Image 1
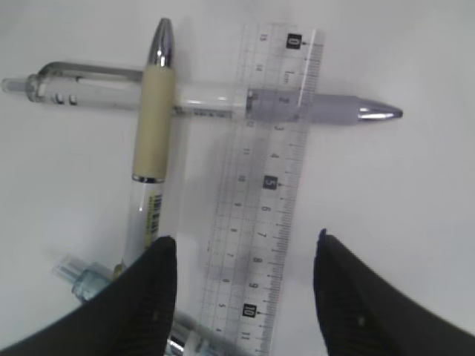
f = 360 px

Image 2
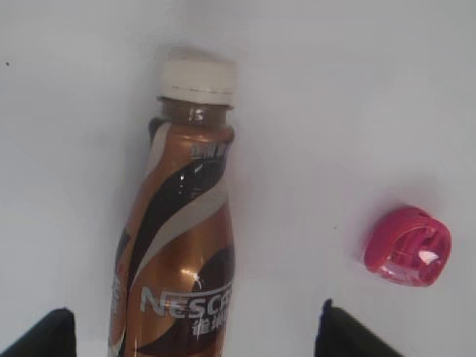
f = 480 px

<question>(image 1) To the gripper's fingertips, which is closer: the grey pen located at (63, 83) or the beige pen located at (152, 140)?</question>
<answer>beige pen</answer>
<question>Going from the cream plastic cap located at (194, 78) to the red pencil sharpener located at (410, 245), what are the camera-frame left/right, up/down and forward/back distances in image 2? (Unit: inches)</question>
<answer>right: 4.4 / down: 2.7 / forward: 2.4</answer>
